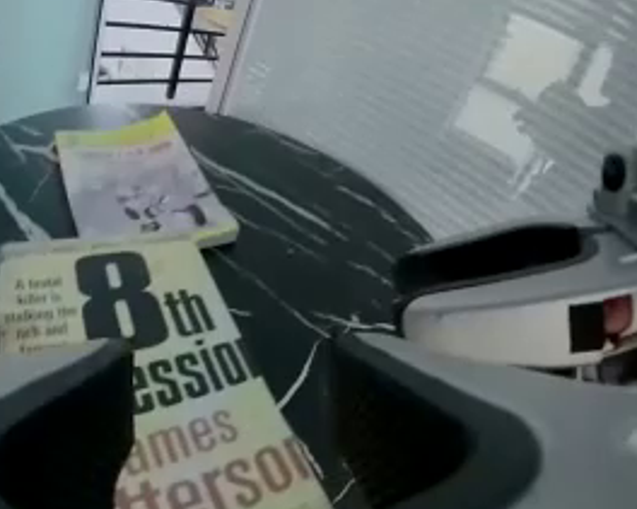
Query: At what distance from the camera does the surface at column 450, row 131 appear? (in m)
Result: approximately 0.639m
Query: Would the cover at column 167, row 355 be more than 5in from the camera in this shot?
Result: yes
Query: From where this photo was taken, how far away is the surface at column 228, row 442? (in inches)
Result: approximately 8.3in
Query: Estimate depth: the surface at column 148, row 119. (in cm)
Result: approximately 52.4cm
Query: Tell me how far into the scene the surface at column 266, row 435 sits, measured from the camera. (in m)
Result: approximately 0.220m
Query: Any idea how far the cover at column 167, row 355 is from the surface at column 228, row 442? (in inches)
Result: approximately 2.6in
